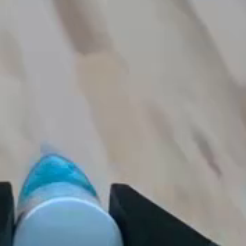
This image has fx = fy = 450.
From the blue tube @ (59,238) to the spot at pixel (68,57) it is 32 centimetres.
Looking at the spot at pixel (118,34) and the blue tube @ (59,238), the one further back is the spot at pixel (118,34).
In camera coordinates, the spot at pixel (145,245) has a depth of 8 centimetres.
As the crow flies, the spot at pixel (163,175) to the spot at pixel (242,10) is 20 centimetres.
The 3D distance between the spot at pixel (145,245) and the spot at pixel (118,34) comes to 36 centimetres.
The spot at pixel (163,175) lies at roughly 37 centimetres from the camera.
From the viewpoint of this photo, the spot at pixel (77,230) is 9 centimetres away.
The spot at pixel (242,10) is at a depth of 47 centimetres.
